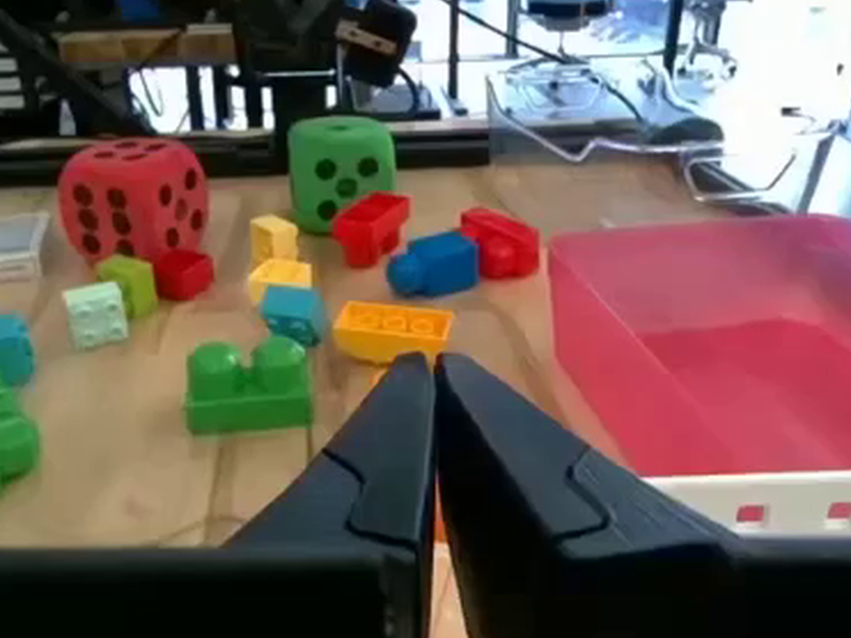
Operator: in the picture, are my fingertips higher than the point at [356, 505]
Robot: yes
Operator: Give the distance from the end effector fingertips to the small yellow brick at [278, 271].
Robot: 38.9 centimeters
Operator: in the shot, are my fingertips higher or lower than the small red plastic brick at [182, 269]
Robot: lower
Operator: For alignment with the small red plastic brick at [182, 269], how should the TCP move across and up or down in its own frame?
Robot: left by 14.0 centimeters, down by 11.6 centimeters
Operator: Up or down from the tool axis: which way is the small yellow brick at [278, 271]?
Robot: down
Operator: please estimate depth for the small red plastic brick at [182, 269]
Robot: 49.5 centimeters
